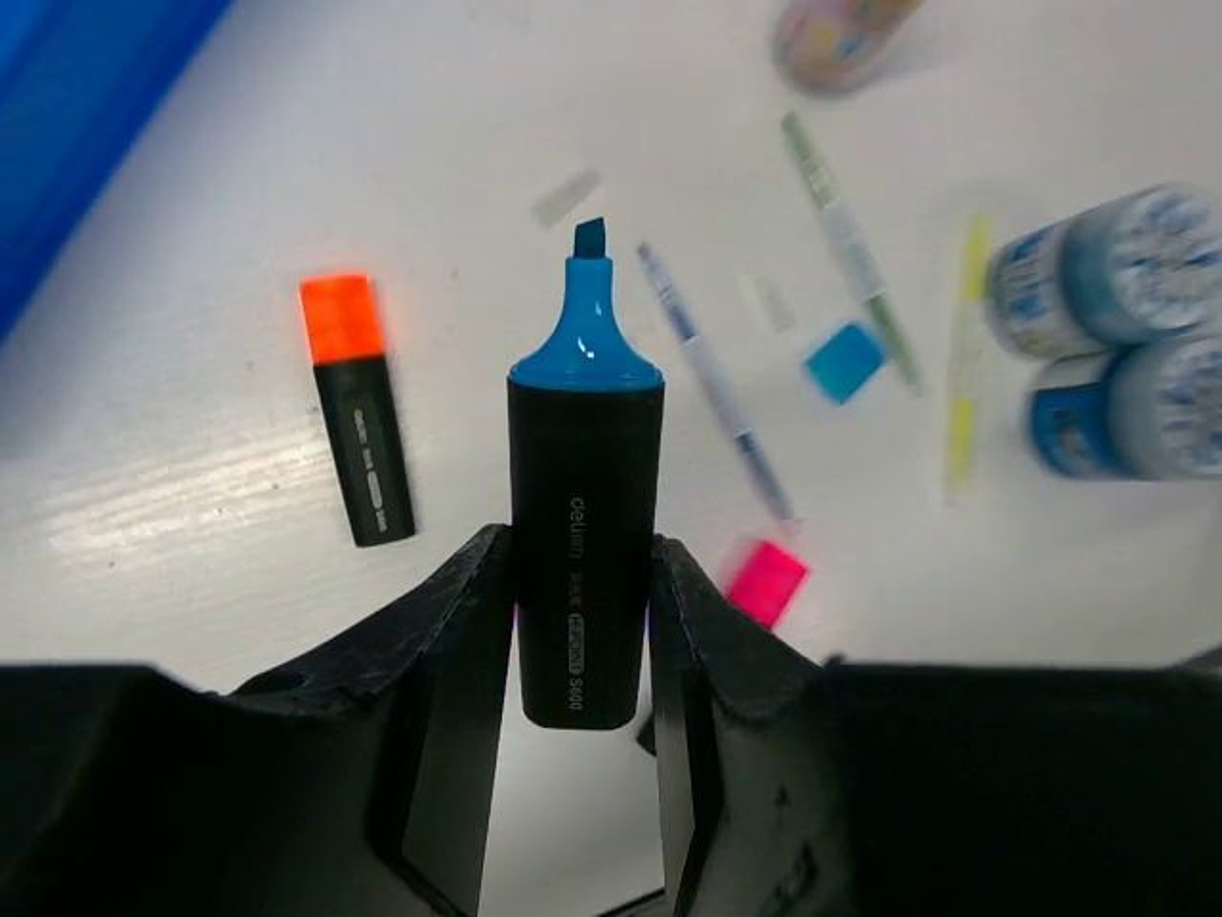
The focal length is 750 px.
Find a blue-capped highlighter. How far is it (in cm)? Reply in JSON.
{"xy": [583, 392], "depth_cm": 12.5}
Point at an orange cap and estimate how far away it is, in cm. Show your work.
Location: (337, 304)
Endpoints: (334, 276), (348, 357)
Apparent size = √((348 − 334)² + (357 − 276)²) = 82 px
Physical size ≈ 3.2 cm
Distance = focal length × physical size ÷ apparent size = 750 × 3.2 ÷ 82 = 29.3 cm
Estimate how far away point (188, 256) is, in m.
0.286
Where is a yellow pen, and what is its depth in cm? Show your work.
Location: (969, 319)
Endpoints: (957, 505), (976, 216)
Apparent size = √((976 − 957)² + (505 − 216)²) = 290 px
Physical size ≈ 14.4 cm
Distance = focal length × physical size ÷ apparent size = 750 × 14.4 ÷ 290 = 37.2 cm
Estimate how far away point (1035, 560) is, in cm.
37.6
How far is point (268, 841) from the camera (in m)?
0.047
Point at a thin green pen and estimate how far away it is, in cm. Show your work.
Location: (842, 228)
Endpoints: (789, 113), (915, 390)
Apparent size = √((915 − 789)² + (390 − 113)²) = 304 px
Physical size ≈ 14.3 cm
Distance = focal length × physical size ÷ apparent size = 750 × 14.3 ÷ 304 = 35.3 cm
